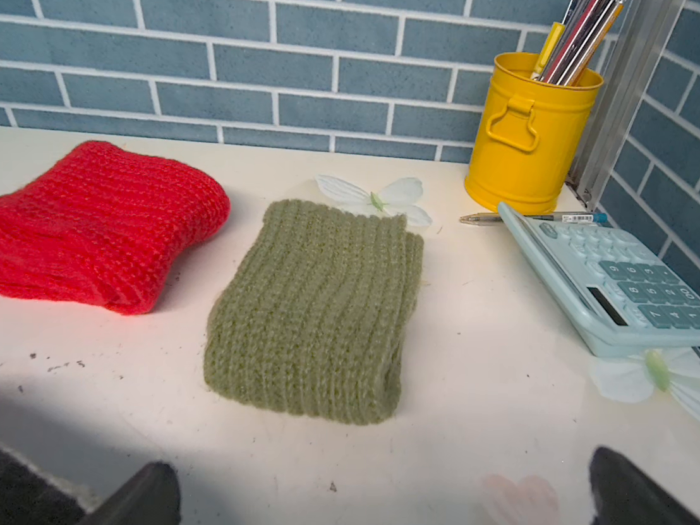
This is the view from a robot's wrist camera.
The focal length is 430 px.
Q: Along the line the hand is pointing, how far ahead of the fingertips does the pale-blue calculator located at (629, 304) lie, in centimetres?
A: About 17.8cm.
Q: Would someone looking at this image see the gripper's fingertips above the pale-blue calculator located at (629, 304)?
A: No.
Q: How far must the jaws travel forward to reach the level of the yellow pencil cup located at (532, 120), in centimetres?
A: Something like 29.5cm.
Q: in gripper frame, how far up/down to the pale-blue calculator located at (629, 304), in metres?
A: It's 0.086m down.
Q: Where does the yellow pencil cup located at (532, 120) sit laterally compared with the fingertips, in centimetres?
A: From here, 13.3cm right.
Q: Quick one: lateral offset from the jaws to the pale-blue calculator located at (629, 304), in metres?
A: It comes to 0.175m right.
